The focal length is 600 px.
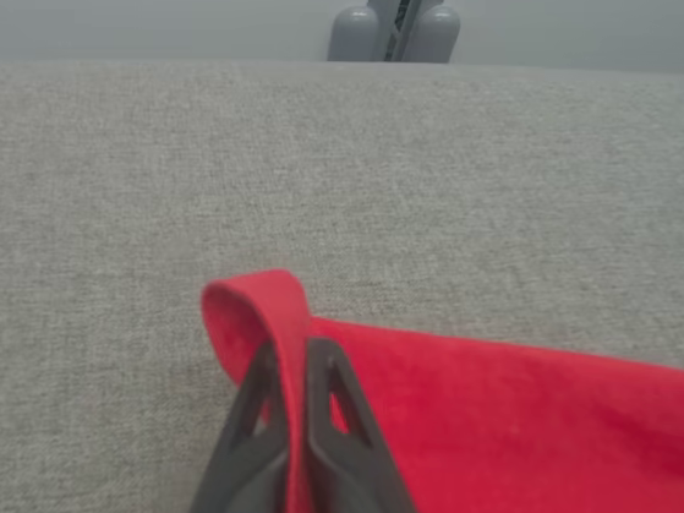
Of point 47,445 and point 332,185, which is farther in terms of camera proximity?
point 332,185

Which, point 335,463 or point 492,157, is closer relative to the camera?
point 335,463

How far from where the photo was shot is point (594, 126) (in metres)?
0.259

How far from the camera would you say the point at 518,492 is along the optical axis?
12.9 centimetres

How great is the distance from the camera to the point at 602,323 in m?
0.179

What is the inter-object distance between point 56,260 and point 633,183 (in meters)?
0.202

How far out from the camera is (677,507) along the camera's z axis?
134 millimetres

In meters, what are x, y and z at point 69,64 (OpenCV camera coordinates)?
(-0.107, -0.075, 0.237)

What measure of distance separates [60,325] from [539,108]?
209mm

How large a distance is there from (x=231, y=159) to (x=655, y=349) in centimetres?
14.4

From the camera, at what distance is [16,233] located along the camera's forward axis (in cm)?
16.8

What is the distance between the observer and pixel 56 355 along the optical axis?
0.143 m

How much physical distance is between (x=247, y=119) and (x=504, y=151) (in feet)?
0.319

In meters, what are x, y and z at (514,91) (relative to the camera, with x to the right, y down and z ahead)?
(0.075, -0.071, 0.273)

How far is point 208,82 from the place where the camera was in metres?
0.240

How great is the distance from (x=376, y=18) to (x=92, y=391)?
0.471 meters

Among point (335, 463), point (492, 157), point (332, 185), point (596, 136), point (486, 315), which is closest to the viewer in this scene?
point (335, 463)

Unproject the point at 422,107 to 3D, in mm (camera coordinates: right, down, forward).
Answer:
(32, -59, 250)

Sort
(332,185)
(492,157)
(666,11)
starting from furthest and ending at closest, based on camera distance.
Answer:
(666,11) → (492,157) → (332,185)

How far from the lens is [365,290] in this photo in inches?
6.80

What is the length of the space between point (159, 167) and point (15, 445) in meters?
0.101

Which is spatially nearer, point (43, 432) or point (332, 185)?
point (43, 432)

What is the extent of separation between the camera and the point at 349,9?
0.528m
